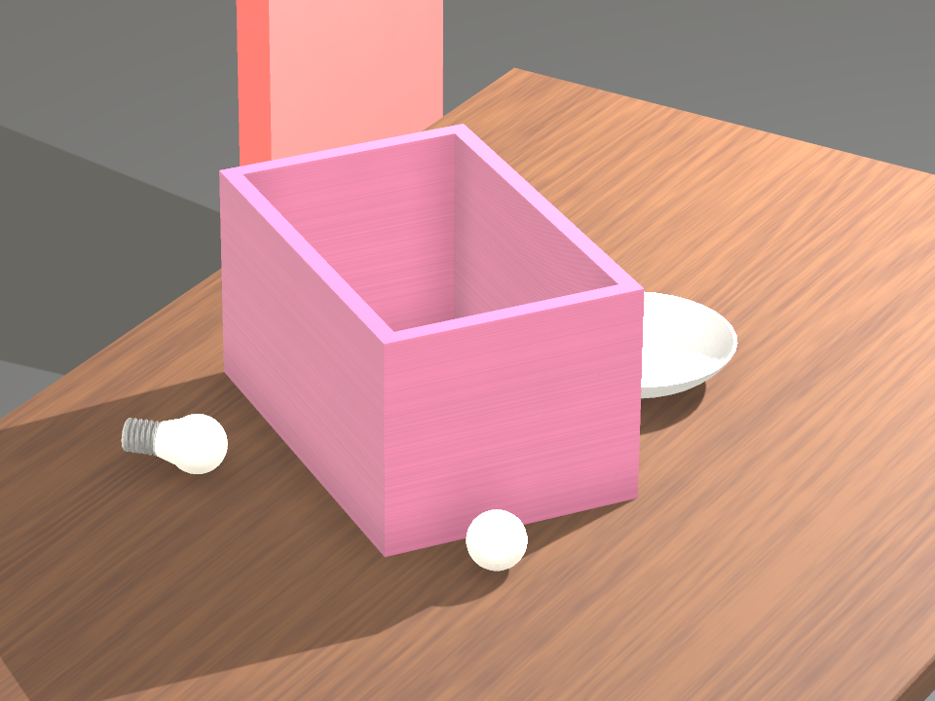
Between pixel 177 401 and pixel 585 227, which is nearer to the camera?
pixel 177 401

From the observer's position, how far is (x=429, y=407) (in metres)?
2.844

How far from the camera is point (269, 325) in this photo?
301.0 cm

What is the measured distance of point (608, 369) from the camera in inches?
114.07

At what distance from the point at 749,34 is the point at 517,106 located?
194.8 centimetres

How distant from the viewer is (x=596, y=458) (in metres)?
2.928

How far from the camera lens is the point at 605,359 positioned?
2.893m

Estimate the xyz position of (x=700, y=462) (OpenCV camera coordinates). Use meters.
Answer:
(0.171, 0.082, 3.006)

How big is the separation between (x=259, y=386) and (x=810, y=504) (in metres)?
0.423

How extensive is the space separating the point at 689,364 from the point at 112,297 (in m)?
1.750

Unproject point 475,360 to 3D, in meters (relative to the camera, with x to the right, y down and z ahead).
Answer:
(0.006, 0.007, 2.844)

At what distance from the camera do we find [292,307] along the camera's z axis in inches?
116.40

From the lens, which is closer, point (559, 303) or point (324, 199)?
point (559, 303)

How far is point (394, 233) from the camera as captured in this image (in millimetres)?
3119

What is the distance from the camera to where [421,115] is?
4622mm

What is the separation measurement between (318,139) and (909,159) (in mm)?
989

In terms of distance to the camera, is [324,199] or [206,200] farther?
[206,200]

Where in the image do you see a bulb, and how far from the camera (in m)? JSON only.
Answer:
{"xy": [178, 441], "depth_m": 2.963}
